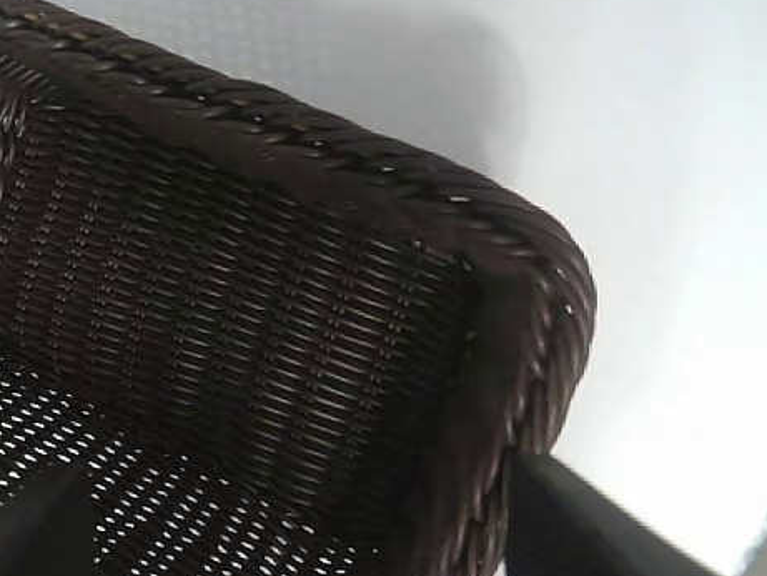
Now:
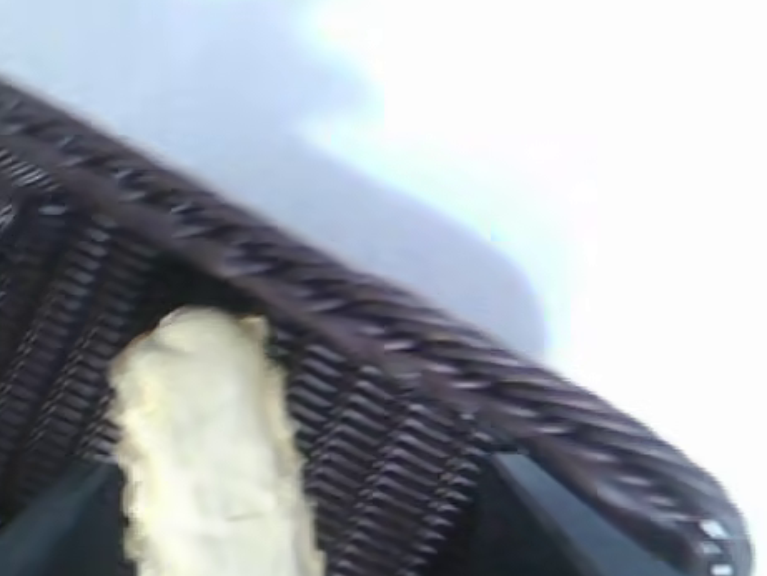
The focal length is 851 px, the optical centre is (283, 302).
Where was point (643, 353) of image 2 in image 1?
[549, 179]
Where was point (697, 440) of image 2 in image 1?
[612, 252]
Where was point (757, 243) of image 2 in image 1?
[643, 57]
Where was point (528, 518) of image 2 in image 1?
on the gripper
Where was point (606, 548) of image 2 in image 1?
on the gripper
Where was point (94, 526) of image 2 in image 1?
on the gripper
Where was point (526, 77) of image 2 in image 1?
out of view
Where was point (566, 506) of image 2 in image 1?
on the gripper
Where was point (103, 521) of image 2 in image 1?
on the gripper
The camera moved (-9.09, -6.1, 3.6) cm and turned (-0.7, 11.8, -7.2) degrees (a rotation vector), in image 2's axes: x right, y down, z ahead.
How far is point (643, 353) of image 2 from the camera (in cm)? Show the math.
Same point in image 1: (549, 179)
Lens distortion: small
Corrected for the turn = (549, 179) rotated by (0.7, -11.8, 7.2) degrees = (380, 196)
Parallax in x = 380 − 643 = -263 px
Pixels from centre = 380 − 283 = 97 px
Depth = (focal length × move right − pixels from centre × move ahead) ÷ parallax = (851 × (-9.09) − 97 × 3.6) ÷ (-263) = (-7735.59 − 349.2) ÷ (-263) = -8084.79 ÷ (-263) = 30.7 cm
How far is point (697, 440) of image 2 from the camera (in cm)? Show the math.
Same point in image 1: (612, 252)
Lens distortion: small
Corrected for the turn = (612, 252) rotated by (0.7, -11.8, 7.2) degrees = (427, 273)
Parallax in x = 427 − 697 = -270 px
Pixels from centre = 427 − 283 = 144 px
Depth = (focal length × move right − pixels from centre × move ahead) ÷ parallax = (851 × (-9.09) − 144 × 3.6) ÷ (-270) = (-7735.59 − 518.4) ÷ (-270) = -8253.99 ÷ (-270) = 30.6 cm
